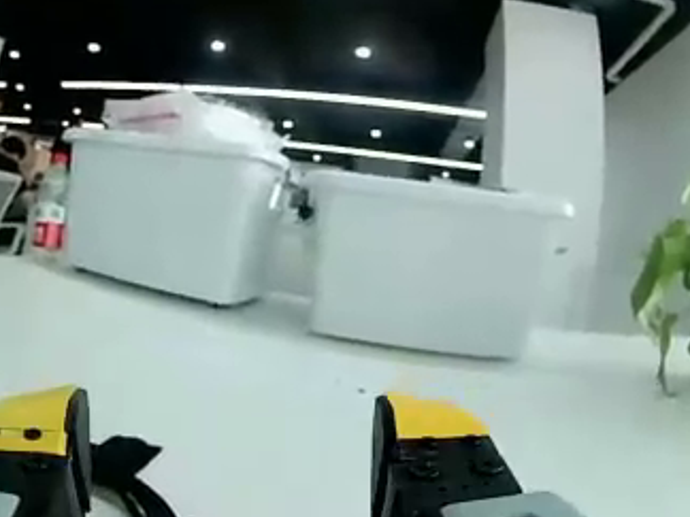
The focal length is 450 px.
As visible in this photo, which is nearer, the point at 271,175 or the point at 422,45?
the point at 271,175

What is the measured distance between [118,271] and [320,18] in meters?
3.749

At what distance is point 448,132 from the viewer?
520.9 centimetres

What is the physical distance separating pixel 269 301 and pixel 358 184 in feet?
1.297

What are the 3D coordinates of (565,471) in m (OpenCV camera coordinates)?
(0.178, 0.169, 0.293)

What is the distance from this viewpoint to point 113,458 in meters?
0.213

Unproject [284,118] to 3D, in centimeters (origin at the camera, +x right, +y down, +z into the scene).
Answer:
(-70.4, -168.4, 519.1)

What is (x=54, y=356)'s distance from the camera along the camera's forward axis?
34.1 cm

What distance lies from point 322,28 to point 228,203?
3855 millimetres

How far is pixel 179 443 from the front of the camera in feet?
0.877

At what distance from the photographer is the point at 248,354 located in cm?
51.3

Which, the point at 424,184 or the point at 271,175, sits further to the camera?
the point at 271,175

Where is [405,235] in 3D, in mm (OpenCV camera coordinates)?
(86, -31, 632)

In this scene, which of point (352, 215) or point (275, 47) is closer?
point (352, 215)

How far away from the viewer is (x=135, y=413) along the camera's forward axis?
0.950 ft

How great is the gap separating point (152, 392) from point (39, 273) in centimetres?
49.8

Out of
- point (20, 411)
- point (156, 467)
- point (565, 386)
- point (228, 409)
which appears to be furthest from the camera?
point (565, 386)

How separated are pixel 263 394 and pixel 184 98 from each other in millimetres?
533

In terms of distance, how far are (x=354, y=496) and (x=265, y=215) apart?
607 millimetres

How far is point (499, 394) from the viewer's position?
490 mm

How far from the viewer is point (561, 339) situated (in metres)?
0.886

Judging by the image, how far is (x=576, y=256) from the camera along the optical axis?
8.671ft

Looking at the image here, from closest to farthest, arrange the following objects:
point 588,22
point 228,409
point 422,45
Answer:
point 228,409 < point 588,22 < point 422,45
